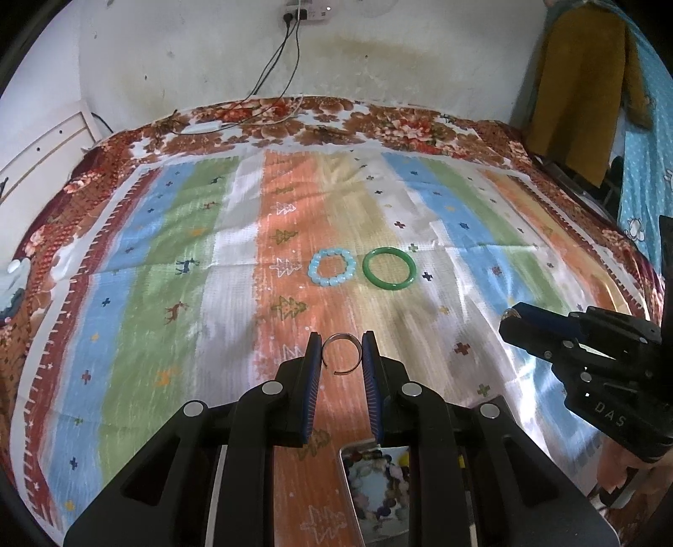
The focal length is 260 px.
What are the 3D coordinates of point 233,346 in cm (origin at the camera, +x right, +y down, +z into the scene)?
(-11.1, 7.1, 24.4)

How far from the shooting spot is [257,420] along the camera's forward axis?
0.203 feet

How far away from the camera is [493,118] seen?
3.133ft

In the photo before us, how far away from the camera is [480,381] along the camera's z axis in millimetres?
240

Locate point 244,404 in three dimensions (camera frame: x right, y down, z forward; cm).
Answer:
(-3.0, 3.8, 6.8)

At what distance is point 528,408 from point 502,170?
2.899 ft

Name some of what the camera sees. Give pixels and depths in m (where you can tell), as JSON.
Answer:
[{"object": "green jade bangle", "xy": [388, 269]}, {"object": "striped cloth", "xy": [168, 260], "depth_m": 0.314}, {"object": "thin silver open bangle", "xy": [341, 336]}, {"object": "floral bedspread", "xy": [399, 121], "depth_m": 0.812}, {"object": "light blue bead bracelet", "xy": [332, 268]}, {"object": "metal tray", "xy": [351, 484], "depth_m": 0.167}]

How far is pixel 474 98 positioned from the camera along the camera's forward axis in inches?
34.50

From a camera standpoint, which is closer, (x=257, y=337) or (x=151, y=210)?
(x=257, y=337)

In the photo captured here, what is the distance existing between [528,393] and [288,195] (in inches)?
19.28

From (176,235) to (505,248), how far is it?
0.59 m

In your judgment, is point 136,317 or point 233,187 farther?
point 233,187

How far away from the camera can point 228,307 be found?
27.8 centimetres

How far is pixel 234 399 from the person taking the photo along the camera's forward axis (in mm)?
204

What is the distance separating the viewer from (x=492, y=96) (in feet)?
2.83

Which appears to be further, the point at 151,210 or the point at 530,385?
the point at 151,210

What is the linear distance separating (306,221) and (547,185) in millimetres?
998

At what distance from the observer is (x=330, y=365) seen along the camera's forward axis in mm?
249
